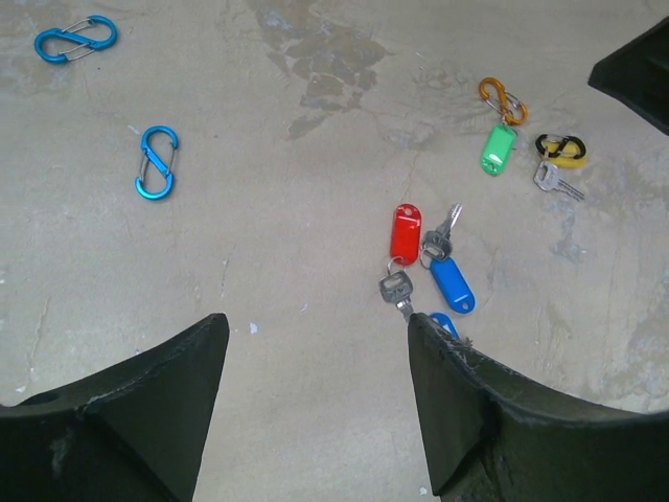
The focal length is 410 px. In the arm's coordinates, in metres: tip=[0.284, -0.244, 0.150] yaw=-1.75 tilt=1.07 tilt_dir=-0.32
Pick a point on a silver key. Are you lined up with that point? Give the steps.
Silver key: pixel (395, 287)
Spot straight below the gripper: (277, 333)
Offset right in the image ~ 0.086 m
Offset up in the image ~ 0.035 m
Image right, in the arm's axes = (cos(yaw), sin(yaw)) = (cos(-1.75), sin(-1.75)) = (-0.178, -0.984)
Image up, in the arm's axes = (-sin(yaw), cos(yaw)) = (0.984, -0.178)
Move = offset right * image right + offset up * image up = 0.086 * (-0.178, -0.984) + 0.035 * (0.984, -0.178) = (0.019, -0.091) m
Target = tip + move = (0.284, -0.244) + (0.019, -0.091) = (0.303, -0.335) m
Length of the move = sqrt(0.019**2 + (-0.091)**2) = 0.093 m
Lined up (within 0.02 m)? 0.093 >= 0.02, so no
